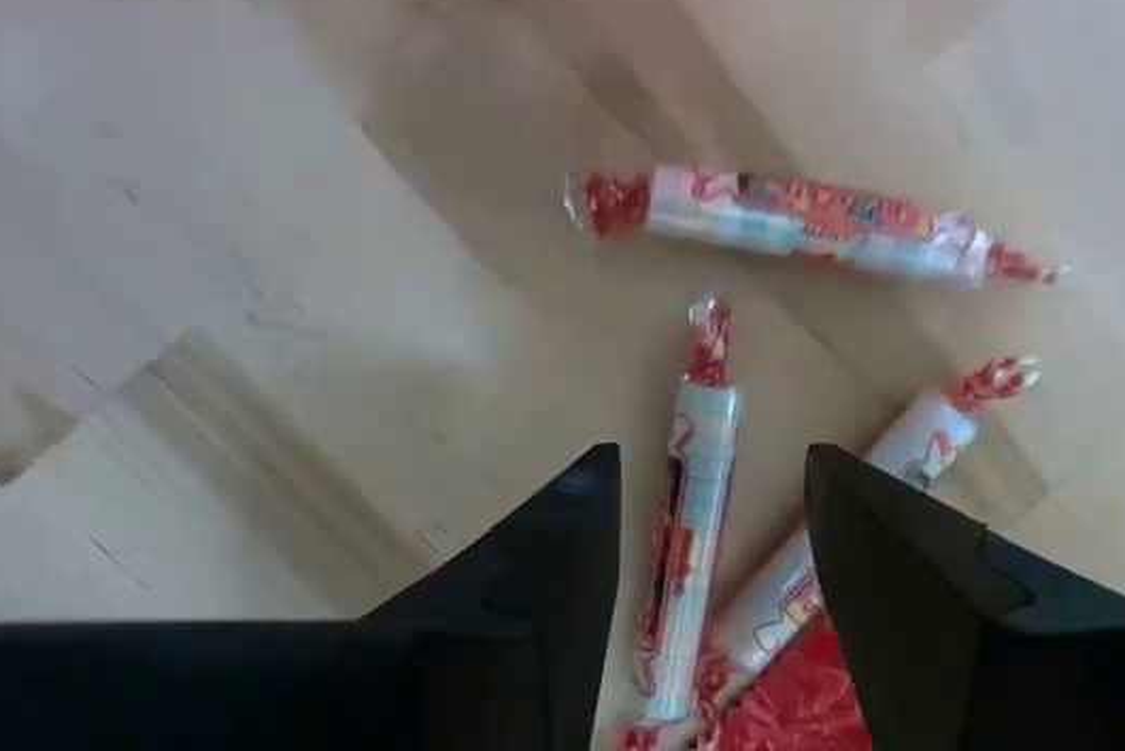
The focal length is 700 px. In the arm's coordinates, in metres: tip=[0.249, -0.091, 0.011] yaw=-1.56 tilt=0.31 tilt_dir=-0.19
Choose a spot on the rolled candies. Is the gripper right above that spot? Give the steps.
Rolled candies: at (690, 532)
Where the gripper would land: (714, 460)
Error right in the image ≈ -0.004 m
Error up in the image ≈ -0.013 m
Image right, in the arm's axes = (cos(yaw), sin(yaw)) = (cos(-1.56), sin(-1.56)) = (0.011, -1.000)
Image up, in the arm's axes = (-sin(yaw), cos(yaw)) = (1.000, 0.011)
Move = error right × image right + error up × image up = -0.004 × (0.011, -1.000) + (-0.013) × (1.000, 0.011) = (-0.013, 0.004) m
Target = tip + move = (0.249, -0.091) + (-0.013, 0.004) = (0.236, -0.087) m
Distance to move = √((-0.013)² + 0.004²) = 0.014 m
Lined up (within 0.02 m)? 0.014 < 0.02, so yes
